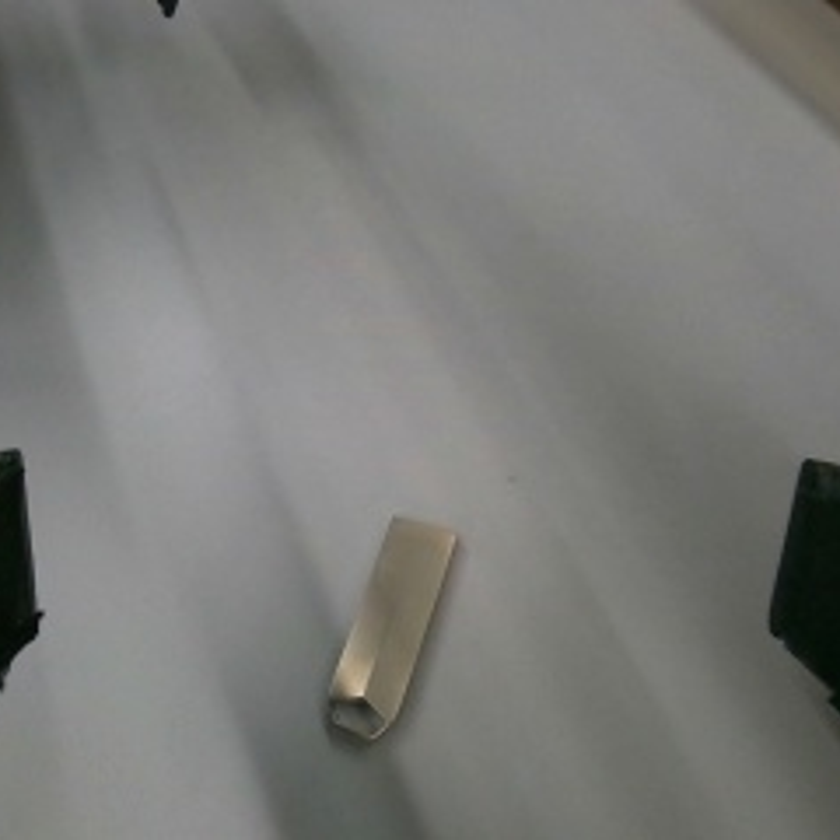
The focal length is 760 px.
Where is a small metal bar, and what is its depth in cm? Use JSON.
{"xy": [390, 631], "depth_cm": 13.1}
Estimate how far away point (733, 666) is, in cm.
12.5
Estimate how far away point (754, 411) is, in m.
0.146
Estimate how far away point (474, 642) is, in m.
0.133
